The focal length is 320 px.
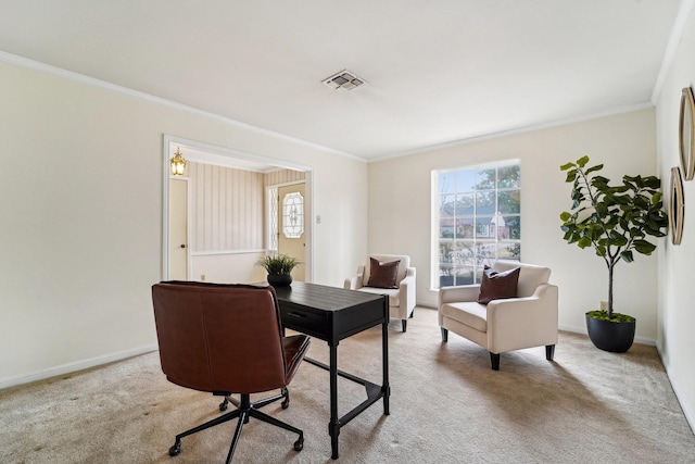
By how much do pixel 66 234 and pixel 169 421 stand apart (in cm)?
179

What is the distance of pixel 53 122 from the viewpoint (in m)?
2.56

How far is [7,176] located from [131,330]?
1549mm

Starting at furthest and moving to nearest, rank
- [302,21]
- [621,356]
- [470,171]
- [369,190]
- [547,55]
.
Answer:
[369,190] → [470,171] → [621,356] → [547,55] → [302,21]

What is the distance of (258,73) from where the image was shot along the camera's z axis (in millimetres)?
2623

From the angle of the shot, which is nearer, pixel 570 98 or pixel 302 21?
pixel 302 21

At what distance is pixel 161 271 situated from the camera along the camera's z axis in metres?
3.15

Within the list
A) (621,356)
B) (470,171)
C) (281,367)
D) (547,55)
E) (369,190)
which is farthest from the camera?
(369,190)

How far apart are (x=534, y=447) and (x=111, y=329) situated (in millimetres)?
3330

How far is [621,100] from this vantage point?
320 centimetres

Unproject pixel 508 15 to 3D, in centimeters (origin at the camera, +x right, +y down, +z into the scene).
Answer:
(98, -131, 192)

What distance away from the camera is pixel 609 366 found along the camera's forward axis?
274 centimetres

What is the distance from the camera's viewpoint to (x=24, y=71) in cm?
244

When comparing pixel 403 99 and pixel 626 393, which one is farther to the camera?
pixel 403 99

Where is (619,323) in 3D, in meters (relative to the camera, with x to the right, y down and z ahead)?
(2.52, 0.85, 2.95)

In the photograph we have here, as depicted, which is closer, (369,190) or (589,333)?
(589,333)

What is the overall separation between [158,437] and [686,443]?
2.94 metres

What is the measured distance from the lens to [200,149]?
3451mm

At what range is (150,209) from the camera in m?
3.08

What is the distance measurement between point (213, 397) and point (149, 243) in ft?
5.38

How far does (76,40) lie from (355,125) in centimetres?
258

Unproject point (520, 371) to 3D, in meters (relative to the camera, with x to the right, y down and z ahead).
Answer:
(1.46, 1.17, 2.68)

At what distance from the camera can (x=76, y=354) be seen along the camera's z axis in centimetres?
266
